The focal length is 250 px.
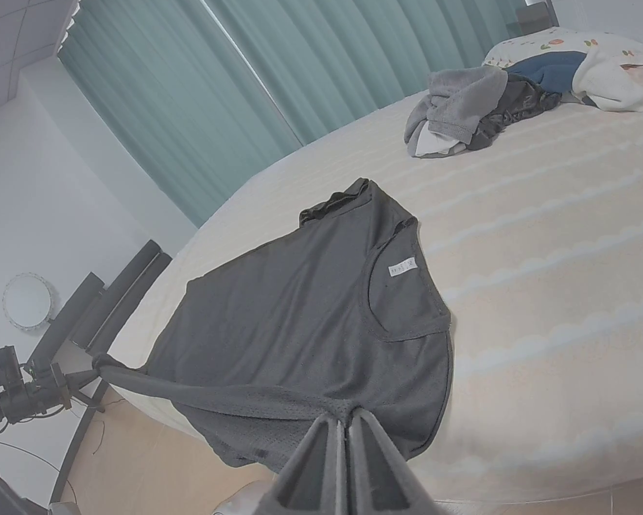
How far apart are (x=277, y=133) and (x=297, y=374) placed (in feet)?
6.23

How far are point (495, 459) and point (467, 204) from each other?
0.28 meters

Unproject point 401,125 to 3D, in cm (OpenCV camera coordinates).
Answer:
(25.0, -42.7, 74.3)

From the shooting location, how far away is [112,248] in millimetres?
1985

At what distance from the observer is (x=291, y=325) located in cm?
30.7

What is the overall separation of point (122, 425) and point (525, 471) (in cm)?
216.5

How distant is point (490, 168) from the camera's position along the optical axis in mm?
325

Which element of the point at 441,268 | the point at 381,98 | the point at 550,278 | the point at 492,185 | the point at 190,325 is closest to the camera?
the point at 550,278

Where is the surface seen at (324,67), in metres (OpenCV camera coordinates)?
(0.006, -1.202, 1.411)

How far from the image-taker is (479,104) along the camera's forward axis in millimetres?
375

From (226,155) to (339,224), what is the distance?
6.503ft

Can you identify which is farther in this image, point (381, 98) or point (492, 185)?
point (381, 98)

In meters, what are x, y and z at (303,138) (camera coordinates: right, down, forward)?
(-0.141, -0.870, 1.785)

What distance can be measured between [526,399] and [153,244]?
2.85 m

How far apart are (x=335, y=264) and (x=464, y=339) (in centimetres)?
20.8

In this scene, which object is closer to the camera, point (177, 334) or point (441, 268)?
point (441, 268)

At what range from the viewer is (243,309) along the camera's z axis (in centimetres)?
40.0

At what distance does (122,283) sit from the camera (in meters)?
1.95

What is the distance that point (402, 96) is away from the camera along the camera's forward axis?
1.41 metres

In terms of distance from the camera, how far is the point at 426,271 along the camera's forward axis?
0.26 meters

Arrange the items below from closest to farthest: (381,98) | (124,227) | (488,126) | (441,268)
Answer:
(441,268) → (488,126) → (381,98) → (124,227)

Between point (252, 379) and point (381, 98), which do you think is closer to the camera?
point (252, 379)

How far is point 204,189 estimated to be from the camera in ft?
7.69
